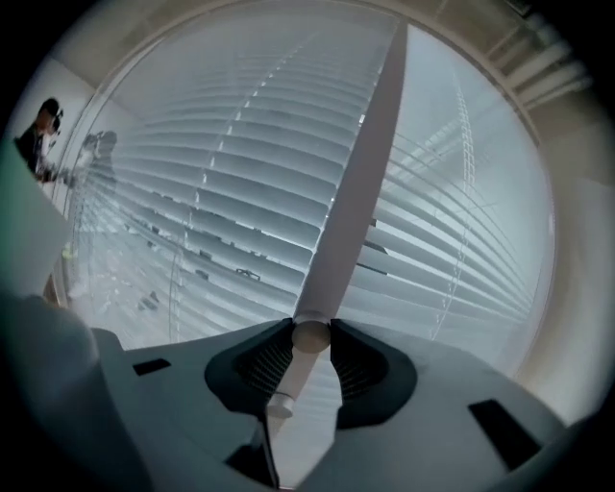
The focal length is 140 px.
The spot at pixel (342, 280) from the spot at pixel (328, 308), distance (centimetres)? Around 2.7 centimetres.
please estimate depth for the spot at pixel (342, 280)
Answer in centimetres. Around 11.1 centimetres.
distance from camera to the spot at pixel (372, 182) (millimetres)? Around 111 millimetres.
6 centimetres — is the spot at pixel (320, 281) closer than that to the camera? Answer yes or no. No.
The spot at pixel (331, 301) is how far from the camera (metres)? Around 0.112 metres.
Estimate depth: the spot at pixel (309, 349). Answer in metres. Around 0.095 metres.
